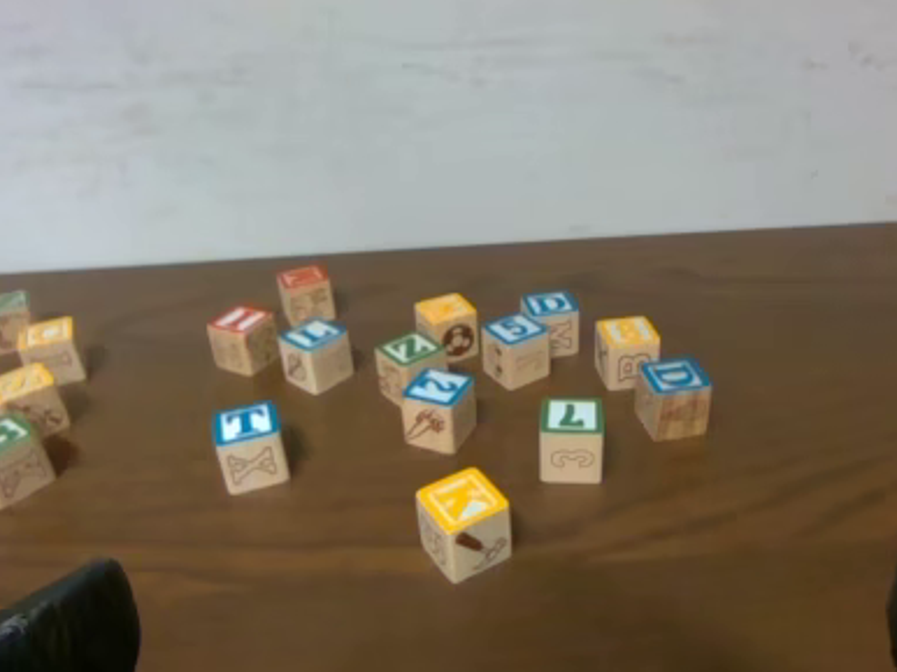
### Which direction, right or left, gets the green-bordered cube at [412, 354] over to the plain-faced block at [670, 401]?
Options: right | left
right

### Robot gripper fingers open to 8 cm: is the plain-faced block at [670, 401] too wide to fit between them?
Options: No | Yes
No

